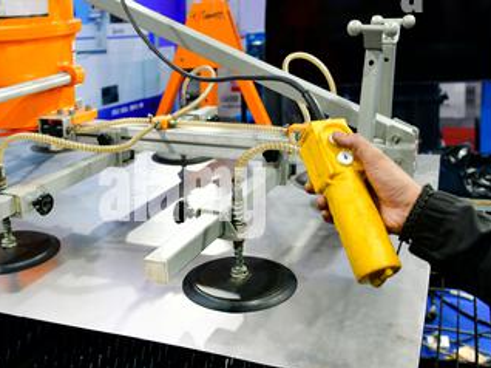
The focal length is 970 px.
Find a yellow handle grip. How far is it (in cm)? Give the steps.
Pixel: (349, 203)
Edge pixels: (312, 122), (385, 282)
Apparent span = sqrt((385 - 312)^2 + (282 - 122)^2) = 176 px
True span: about 22.9 cm
Distance from the camera = focal length * true span / apparent span = 970 * 22.9 / 176 = 126.2 cm
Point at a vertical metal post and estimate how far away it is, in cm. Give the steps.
Pixel: (379, 68)
Edge pixels: (369, 139), (385, 19)
Apparent span = sqrt((385 - 369)^2 + (139 - 19)^2) = 121 px
True span: about 19.5 cm
Distance from the camera = focal length * true span / apparent span = 970 * 19.5 / 121 = 156.3 cm
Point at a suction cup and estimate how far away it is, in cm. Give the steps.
Pixel: (240, 289)
Edge pixels: (182, 288), (297, 285)
Apparent span = sqrt((297 - 182)^2 + (288 - 285)^2) = 115 px
True span: about 17.3 cm
Distance from the camera = focal length * true span / apparent span = 970 * 17.3 / 115 = 145.9 cm
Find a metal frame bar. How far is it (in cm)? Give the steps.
Pixel: (196, 141)
Edge pixels: (77, 135), (284, 141)
Apparent span = sqrt((284 - 77)^2 + (141 - 135)^2) = 207 px
True span: about 37.2 cm
Distance from the camera = focal length * true span / apparent span = 970 * 37.2 / 207 = 174.3 cm
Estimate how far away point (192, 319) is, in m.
1.396
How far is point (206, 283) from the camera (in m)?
1.482
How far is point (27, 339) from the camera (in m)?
1.793
